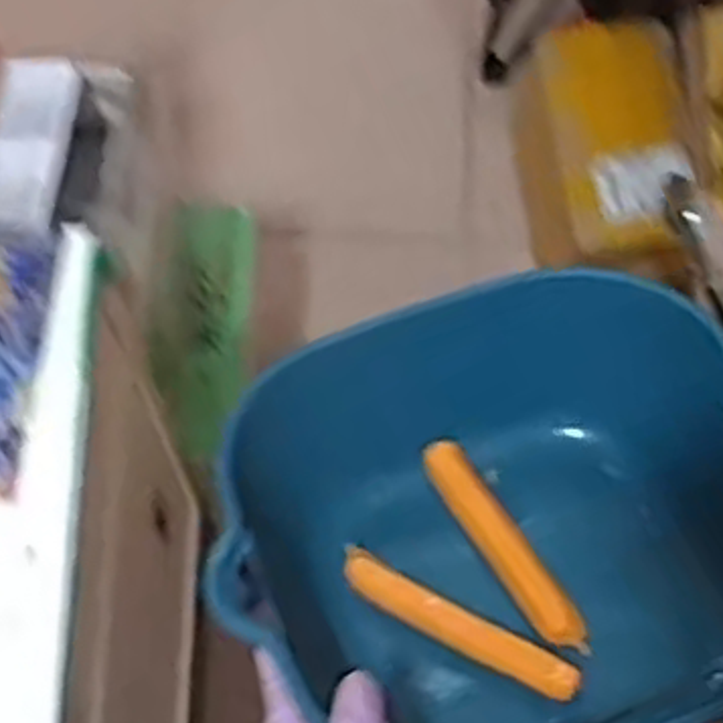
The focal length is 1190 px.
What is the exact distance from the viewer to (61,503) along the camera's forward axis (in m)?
0.580

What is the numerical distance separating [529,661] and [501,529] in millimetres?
72

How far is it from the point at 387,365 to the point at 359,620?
13.2cm

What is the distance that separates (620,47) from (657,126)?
99 mm

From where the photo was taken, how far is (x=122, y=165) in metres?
0.796

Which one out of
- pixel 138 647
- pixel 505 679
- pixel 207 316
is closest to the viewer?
pixel 505 679

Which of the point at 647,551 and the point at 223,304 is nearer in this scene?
the point at 647,551

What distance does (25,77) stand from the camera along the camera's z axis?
831 mm

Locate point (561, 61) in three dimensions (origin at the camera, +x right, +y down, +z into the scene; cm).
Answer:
(23.0, -34.4, 139.0)

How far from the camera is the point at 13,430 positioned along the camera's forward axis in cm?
58.8

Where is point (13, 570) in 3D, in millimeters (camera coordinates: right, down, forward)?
(-168, 101, 565)

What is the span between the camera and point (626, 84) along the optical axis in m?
1.384

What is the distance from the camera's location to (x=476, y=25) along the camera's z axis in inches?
65.16

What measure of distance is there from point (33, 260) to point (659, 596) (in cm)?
36.7

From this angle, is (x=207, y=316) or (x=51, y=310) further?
(x=207, y=316)

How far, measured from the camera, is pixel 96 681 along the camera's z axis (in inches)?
26.74

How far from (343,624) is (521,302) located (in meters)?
0.182

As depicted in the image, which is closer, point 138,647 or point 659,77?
point 138,647

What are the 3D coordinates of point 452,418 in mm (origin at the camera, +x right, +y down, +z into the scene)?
(48, 30, 628)

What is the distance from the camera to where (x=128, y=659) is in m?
0.852

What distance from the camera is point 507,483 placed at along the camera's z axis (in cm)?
63.4

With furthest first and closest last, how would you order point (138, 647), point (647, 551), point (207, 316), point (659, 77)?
point (659, 77)
point (207, 316)
point (138, 647)
point (647, 551)

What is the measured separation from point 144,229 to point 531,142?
2.380ft
